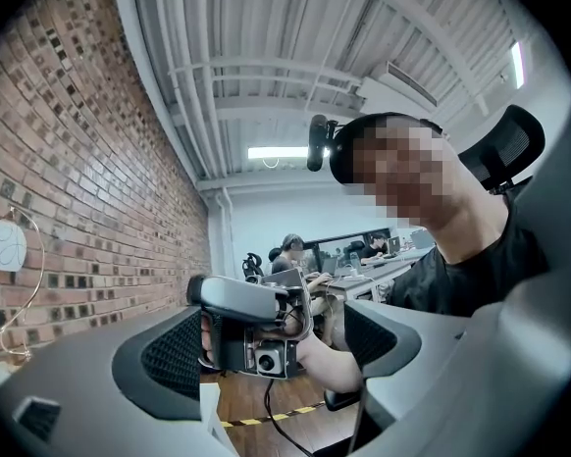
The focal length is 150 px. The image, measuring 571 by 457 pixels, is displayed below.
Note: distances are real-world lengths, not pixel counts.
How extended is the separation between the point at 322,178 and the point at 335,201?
767 millimetres

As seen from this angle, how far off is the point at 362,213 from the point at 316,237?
157.9 centimetres

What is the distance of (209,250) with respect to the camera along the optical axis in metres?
2.798

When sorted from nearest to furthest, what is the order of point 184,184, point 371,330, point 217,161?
point 371,330, point 184,184, point 217,161

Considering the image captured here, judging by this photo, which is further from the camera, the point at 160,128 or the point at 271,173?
the point at 271,173

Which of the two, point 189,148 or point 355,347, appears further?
point 189,148

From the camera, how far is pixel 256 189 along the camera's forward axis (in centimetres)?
294.6

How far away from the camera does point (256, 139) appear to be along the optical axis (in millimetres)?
2302

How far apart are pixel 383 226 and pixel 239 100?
429.4 centimetres

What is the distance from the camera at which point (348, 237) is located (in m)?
3.476

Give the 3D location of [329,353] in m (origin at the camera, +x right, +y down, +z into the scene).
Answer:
(0.074, 0.205, 0.195)

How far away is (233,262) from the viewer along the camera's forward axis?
267.1cm

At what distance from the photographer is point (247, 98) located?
149.4 cm

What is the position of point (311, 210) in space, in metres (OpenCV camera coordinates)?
(0.614, -0.429, 3.450)

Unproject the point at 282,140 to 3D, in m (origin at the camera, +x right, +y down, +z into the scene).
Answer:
(-0.049, -1.575, 2.419)

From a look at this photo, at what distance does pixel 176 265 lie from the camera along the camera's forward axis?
1.260 m

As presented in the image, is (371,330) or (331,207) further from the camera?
(331,207)

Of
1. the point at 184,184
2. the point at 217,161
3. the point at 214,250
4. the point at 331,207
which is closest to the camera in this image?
the point at 184,184

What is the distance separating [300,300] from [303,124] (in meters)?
2.679

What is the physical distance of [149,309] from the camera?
0.697 meters

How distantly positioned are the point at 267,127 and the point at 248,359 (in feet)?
8.710

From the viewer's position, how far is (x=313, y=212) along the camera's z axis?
345.0 cm

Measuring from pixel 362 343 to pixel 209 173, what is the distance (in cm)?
281.1
